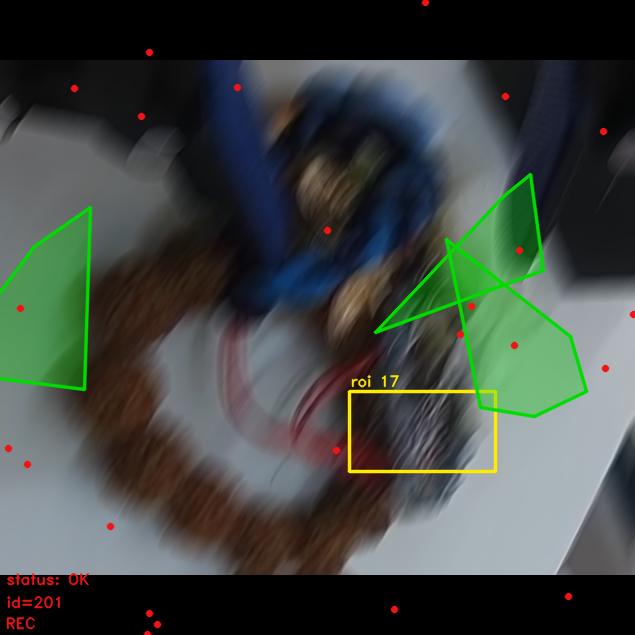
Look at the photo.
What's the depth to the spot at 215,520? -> 12.5 cm
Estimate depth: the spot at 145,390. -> 11.7 cm
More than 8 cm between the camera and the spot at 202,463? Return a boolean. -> True
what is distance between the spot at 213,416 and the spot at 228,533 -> 3.0 cm
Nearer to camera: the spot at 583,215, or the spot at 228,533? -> The spot at 228,533
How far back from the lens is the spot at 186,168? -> 9.3 cm
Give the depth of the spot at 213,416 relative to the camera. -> 14.2 cm
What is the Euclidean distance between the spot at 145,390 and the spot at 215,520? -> 3.5 cm
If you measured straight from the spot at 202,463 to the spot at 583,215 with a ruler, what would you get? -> 18.0 cm
